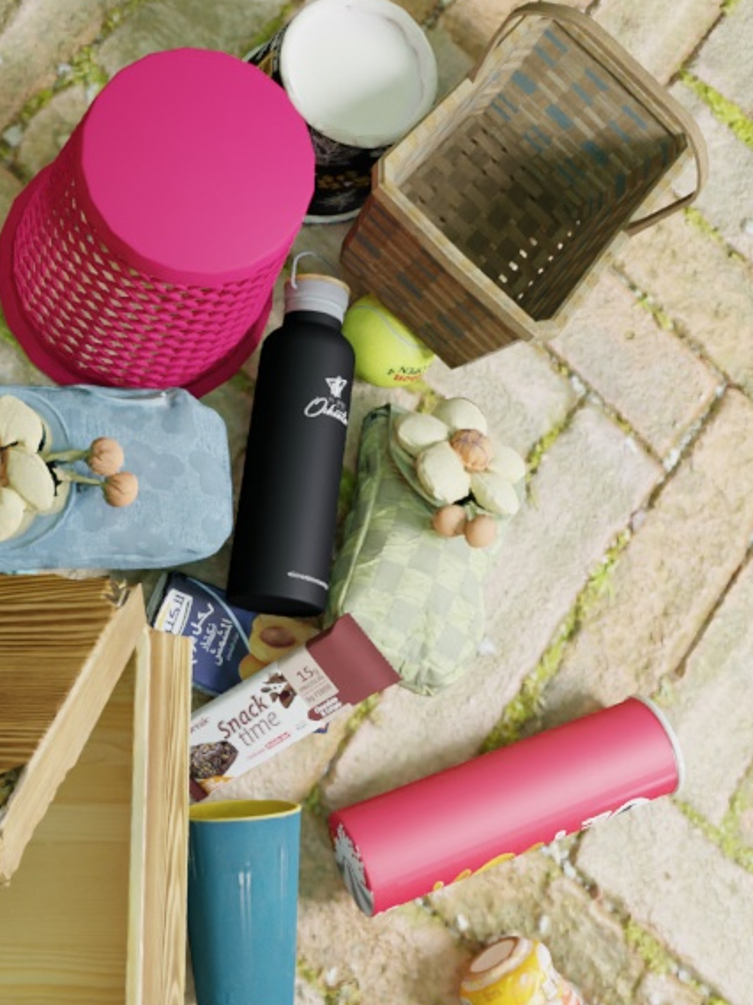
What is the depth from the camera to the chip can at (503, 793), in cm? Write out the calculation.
Opposite edges: (337, 867), (674, 737)
True size across the view ≈ 22.9 cm
Size in pixels = sqrt((674 - 337)^2 + (867 - 737)^2) = 361 px
Focal length ≈ 1620 px
Depth = focal length * true size / size in pixels = 1620 * 22.9 / 361 = 102.8 cm
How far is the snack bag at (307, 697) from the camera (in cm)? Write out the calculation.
Opposite edges: (189, 788), (393, 666)
True size across the view ≈ 14.4 cm
Size in pixels = sqrt((393 - 189)^2 + (788 - 666)^2) = 238 px
Depth = focal length * true size / size in pixels = 1620 * 14.4 / 238 = 98.0 cm
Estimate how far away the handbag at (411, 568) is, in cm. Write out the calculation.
Opposite edges: (380, 407), (429, 694)
True size across the view ≈ 18.3 cm
Size in pixels = sqrt((429 - 380)^2 + (694 - 407)^2) = 291 px
Depth = focal length * true size / size in pixels = 1620 * 18.3 / 291 = 101.9 cm
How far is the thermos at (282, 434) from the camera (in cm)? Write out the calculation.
Opposite edges: (309, 252), (266, 613)
True size across the view ≈ 22.7 cm
Size in pixels = sqrt((309 - 266)^2 + (613 - 252)^2) = 364 px
Depth = focal length * true size / size in pixels = 1620 * 22.7 / 364 = 101.0 cm
